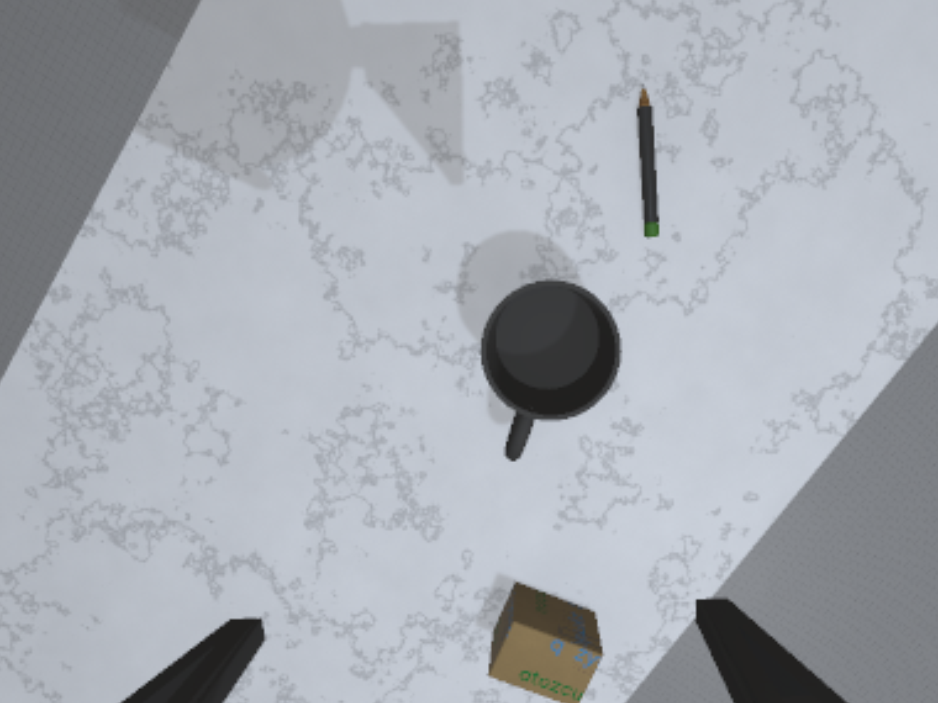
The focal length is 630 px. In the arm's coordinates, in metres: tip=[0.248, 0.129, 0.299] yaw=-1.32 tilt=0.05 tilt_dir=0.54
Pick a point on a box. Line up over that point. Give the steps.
Box: pixel (546, 645)
Going straight down, the gripper lands at: (519, 372)
Gap right in the image ≈ 0.012 m
Gap up in the image ≈ -0.173 m
Image right, in the arm's axes = (cos(yaw), sin(yaw)) = (cos(-1.32), sin(-1.32)) = (0.248, -0.969)
Image up, in the arm's axes = (-sin(yaw), cos(yaw)) = (0.969, 0.248)
Move = gap right × image right + gap up × image up = 0.012 × (0.248, -0.969) + (-0.173) × (0.969, 0.248) = (-0.165, -0.055) m
New position = tip + move = (0.248, 0.129) + (-0.165, -0.055) = (0.083, 0.074) m
Length of the move = √((-0.165)² + (-0.055)²) = 0.174 m
Lined up to begin with (within 0.02 m)? 0.174 ≥ 0.02, so no
